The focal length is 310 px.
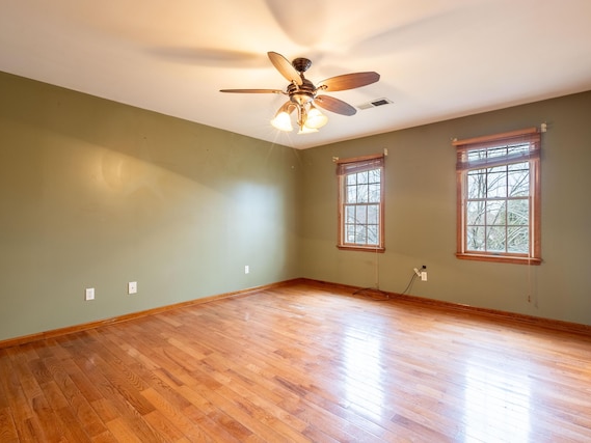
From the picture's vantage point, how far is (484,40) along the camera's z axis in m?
2.28

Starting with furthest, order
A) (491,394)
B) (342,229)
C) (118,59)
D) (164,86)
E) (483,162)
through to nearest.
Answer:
(342,229) → (483,162) → (164,86) → (118,59) → (491,394)

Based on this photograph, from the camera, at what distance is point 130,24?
7.15 feet

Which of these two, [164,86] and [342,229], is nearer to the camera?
[164,86]

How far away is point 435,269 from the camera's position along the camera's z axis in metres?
4.17

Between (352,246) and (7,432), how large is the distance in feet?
14.1

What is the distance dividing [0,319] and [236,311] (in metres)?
2.22

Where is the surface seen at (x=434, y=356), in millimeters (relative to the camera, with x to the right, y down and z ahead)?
(1192, 1152, 2590)

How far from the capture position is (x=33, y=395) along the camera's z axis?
211 centimetres

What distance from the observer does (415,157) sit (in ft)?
14.3

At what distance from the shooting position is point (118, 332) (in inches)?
128

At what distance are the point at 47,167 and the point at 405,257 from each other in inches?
174

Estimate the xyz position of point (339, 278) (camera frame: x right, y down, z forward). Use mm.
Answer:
(761, 985, 5290)

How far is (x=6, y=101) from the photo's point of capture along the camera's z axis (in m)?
2.95

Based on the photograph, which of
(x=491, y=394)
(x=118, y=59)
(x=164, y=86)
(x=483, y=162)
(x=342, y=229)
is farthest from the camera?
(x=342, y=229)

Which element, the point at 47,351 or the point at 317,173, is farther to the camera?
the point at 317,173

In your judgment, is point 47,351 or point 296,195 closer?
point 47,351

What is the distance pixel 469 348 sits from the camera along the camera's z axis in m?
2.75

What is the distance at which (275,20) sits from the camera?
2.08 metres

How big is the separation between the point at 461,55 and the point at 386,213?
2.51 m

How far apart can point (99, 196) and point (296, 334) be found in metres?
2.63

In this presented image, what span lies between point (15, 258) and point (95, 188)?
0.96 m

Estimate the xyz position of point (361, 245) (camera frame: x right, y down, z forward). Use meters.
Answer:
(1.10, 0.39, 5.05)
